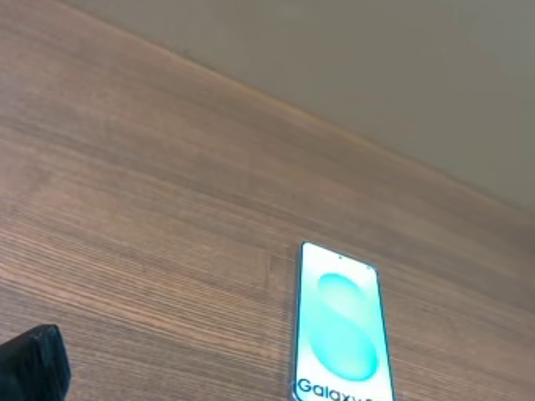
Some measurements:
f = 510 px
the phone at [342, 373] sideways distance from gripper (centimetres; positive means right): 1.4
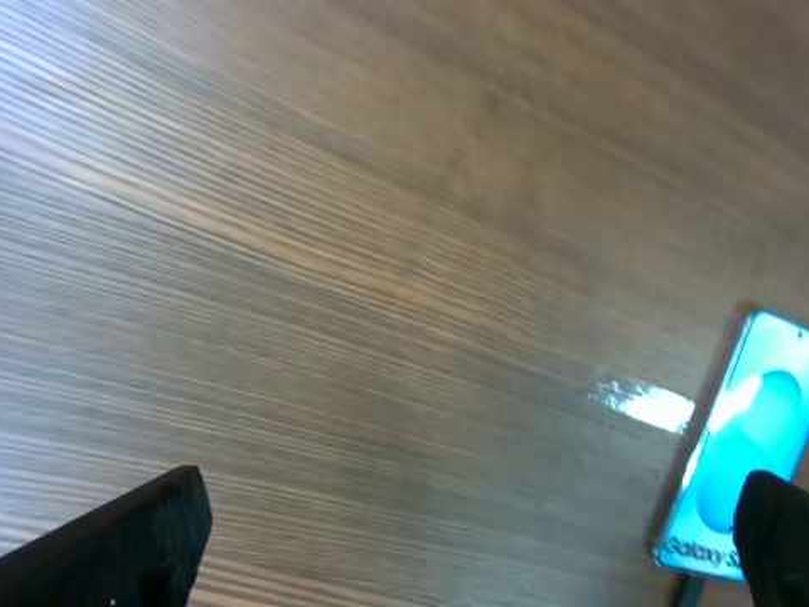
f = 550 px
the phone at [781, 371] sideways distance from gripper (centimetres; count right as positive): 15.9
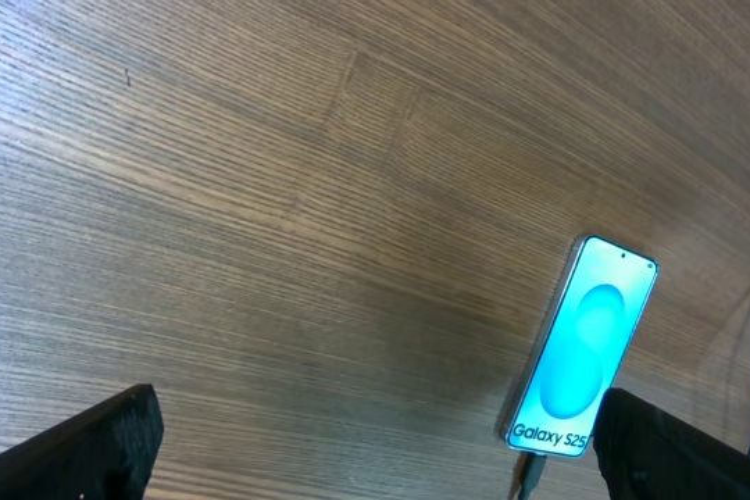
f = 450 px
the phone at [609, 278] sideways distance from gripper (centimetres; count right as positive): 14.3
